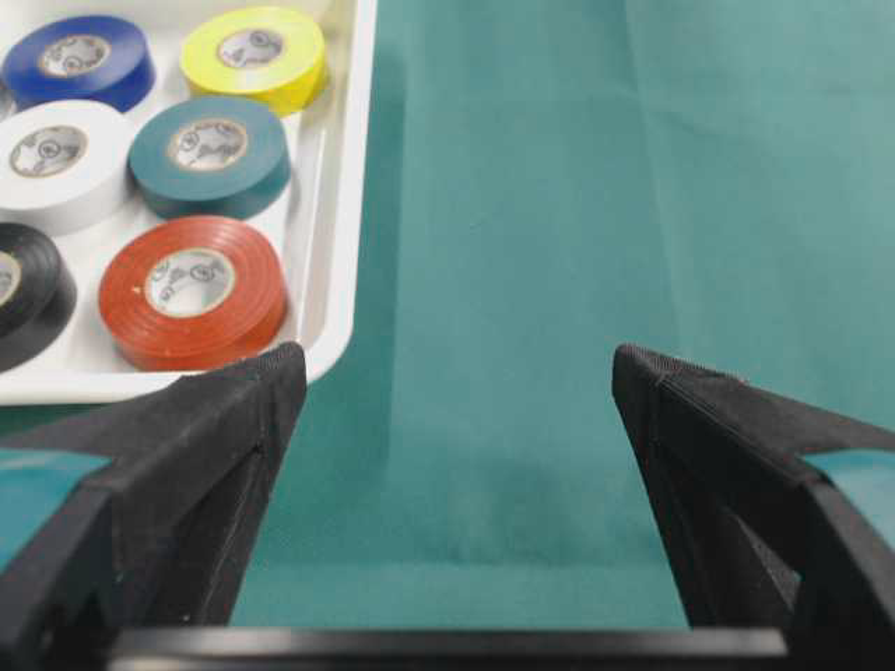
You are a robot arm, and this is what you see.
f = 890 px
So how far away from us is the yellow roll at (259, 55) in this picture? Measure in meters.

0.460m

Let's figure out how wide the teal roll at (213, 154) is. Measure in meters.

0.075m

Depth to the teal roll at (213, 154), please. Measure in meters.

0.432m

